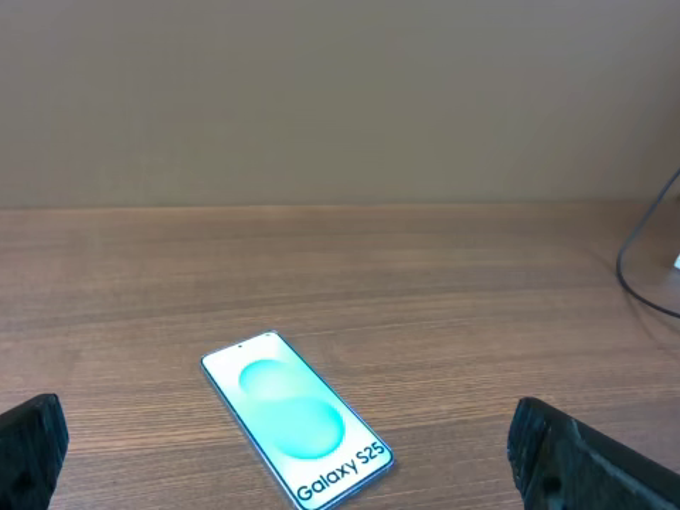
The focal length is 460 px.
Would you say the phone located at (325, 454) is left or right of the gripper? right
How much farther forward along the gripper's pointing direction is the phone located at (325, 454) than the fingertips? 0.128 meters
